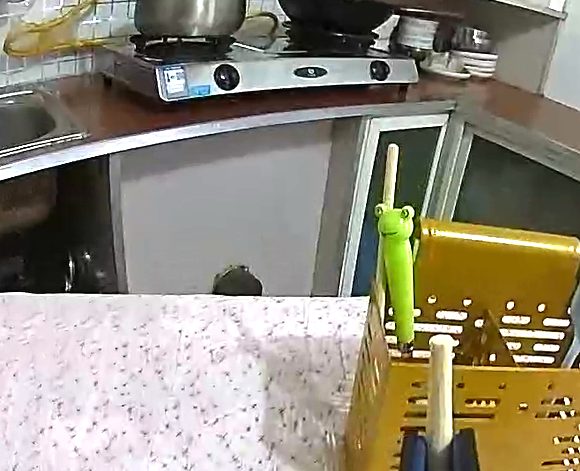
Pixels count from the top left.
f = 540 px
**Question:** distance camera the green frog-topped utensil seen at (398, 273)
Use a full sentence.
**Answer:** By my estimate, the green frog-topped utensil seen at (398, 273) is 29.0 centimetres from the camera.

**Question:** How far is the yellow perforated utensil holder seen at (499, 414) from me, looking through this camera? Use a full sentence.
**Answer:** The camera depth at the yellow perforated utensil holder seen at (499, 414) is 25.7 centimetres.

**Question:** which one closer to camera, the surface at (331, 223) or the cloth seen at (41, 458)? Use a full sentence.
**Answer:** Of the surface at (331, 223) and the cloth seen at (41, 458), nearest the camera position is the cloth seen at (41, 458).

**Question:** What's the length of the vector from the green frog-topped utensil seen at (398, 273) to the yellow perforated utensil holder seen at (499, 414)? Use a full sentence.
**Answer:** The green frog-topped utensil seen at (398, 273) and the yellow perforated utensil holder seen at (499, 414) are 9.3 centimetres apart.

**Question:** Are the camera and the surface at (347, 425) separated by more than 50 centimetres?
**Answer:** no

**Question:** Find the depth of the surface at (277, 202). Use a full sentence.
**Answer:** The surface at (277, 202) appears at a camera distance of 125.6 centimetres.

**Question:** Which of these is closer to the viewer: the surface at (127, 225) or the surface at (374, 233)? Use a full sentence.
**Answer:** Between the surface at (127, 225) and the surface at (374, 233), the one that comes first in depth is the surface at (127, 225).

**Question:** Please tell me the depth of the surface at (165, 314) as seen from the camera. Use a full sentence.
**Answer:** Looking through the camera, the surface at (165, 314) is about 46.5 centimetres away.

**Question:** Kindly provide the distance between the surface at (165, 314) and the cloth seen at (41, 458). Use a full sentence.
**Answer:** The real-world distance between the surface at (165, 314) and the cloth seen at (41, 458) is approximately 17.7 centimetres.

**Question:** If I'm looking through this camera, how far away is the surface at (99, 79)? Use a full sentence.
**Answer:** Relative to the camera, the surface at (99, 79) sits at a depth of 124.3 centimetres.

